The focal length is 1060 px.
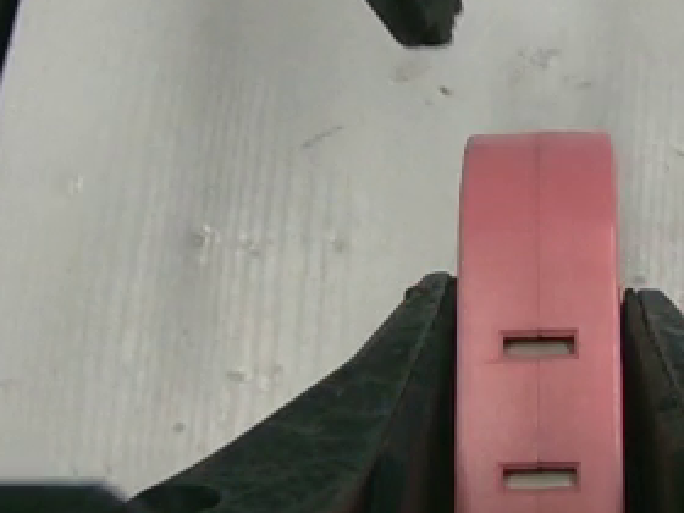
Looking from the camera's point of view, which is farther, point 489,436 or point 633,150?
point 633,150

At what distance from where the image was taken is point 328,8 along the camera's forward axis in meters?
0.298

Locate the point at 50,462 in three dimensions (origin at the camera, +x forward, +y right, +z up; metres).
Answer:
(0.277, -0.067, -0.049)

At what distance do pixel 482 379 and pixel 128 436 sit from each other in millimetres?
187

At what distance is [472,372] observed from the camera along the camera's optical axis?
0.104 meters

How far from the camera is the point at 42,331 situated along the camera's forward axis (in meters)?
0.285

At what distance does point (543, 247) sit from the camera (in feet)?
0.351

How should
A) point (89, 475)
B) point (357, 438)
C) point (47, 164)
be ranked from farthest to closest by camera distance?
point (47, 164), point (89, 475), point (357, 438)

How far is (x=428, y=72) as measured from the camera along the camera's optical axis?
29.0 centimetres

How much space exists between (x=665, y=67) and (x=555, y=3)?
0.036m

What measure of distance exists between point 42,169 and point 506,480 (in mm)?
219

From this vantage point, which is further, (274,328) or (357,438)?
(274,328)

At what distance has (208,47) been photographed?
0.299 metres

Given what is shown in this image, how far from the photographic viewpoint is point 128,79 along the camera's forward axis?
0.983 ft

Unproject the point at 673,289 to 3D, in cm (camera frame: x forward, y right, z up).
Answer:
(26.8, 8.6, -0.9)

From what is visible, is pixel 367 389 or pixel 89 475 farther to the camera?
pixel 89 475

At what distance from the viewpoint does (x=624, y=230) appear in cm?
27.8

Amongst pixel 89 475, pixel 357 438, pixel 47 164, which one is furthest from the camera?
pixel 47 164

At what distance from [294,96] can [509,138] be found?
181mm

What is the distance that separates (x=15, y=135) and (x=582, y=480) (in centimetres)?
23.2

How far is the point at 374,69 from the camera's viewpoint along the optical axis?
0.292m

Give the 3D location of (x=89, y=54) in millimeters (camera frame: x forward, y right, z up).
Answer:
(302, -66, 55)

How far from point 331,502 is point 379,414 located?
23 millimetres
